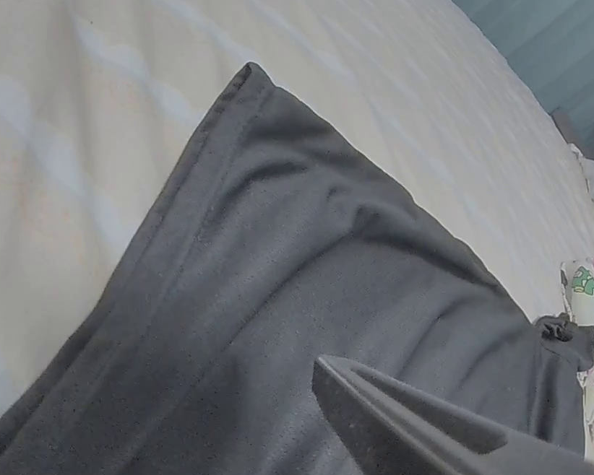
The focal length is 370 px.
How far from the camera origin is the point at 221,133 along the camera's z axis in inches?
7.05

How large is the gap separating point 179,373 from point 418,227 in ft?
0.62

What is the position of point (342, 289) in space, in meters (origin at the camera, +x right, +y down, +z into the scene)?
(0.024, 0.026, 0.200)

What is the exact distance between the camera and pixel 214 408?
0.13 m

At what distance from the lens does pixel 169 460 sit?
0.12 m

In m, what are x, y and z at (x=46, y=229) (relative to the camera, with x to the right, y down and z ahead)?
(-0.086, -0.001, 0.112)

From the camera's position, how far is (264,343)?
0.515ft

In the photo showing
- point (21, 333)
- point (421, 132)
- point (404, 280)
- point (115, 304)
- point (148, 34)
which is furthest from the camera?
point (421, 132)

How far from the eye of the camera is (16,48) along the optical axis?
0.387 ft

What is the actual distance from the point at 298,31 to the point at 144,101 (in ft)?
0.60

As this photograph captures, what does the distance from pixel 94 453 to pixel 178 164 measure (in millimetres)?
121

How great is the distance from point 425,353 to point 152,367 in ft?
0.56

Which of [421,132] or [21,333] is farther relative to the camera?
[421,132]

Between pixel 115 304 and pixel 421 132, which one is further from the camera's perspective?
pixel 421 132

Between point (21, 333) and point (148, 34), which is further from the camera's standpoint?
point (148, 34)

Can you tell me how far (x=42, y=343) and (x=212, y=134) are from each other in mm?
121

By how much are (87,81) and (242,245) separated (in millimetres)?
104

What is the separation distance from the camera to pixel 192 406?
0.13 m

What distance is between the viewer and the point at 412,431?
73 mm

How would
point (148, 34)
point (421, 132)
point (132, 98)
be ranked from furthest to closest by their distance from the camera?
point (421, 132) > point (148, 34) > point (132, 98)

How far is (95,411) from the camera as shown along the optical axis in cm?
10.3

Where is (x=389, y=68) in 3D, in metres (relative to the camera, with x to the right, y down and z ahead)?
(0.104, -0.167, 0.382)

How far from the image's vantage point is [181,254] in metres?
0.14
